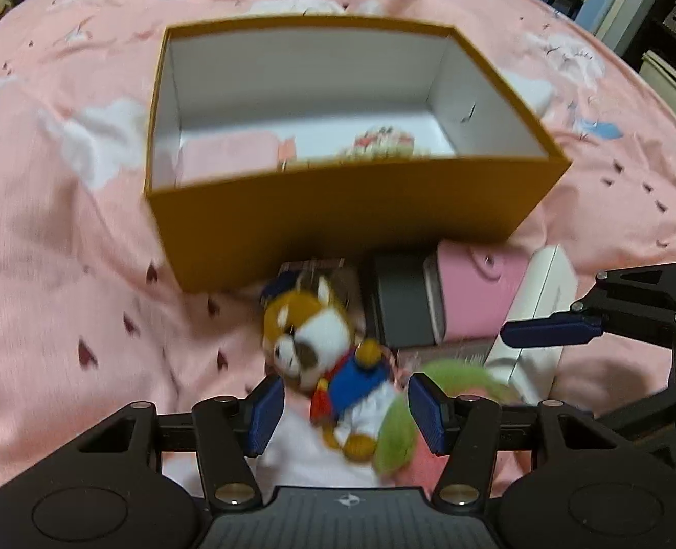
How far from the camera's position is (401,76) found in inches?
15.49

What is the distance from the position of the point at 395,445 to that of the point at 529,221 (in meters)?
0.254

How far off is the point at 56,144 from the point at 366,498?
0.317 m

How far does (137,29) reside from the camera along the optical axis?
16.50 inches

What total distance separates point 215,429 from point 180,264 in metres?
0.177

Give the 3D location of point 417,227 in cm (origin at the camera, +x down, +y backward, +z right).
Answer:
(-3.6, -28.0, 5.9)

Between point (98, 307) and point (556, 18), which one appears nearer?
point (98, 307)

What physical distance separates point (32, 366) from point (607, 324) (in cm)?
29.2

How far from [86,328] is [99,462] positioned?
0.434ft

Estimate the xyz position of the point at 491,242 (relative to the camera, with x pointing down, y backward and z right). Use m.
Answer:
(-0.031, -0.336, 0.143)

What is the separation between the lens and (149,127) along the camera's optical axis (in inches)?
7.90

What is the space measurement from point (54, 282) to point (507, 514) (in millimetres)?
221

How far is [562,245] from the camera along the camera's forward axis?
31.8 cm

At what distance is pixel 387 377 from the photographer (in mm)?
245

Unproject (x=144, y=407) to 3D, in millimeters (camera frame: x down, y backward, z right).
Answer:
(35, -89, -52)

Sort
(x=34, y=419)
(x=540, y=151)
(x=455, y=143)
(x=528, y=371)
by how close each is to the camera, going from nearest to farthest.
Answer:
(x=34, y=419)
(x=528, y=371)
(x=540, y=151)
(x=455, y=143)

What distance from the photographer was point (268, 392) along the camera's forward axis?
11.9 cm

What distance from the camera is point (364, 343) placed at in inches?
9.55

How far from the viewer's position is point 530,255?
1.076ft

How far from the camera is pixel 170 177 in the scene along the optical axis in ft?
0.842

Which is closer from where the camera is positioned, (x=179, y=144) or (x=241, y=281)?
(x=241, y=281)

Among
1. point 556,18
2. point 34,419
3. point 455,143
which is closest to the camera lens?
point 34,419

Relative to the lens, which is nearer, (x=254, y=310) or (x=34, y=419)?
(x=34, y=419)
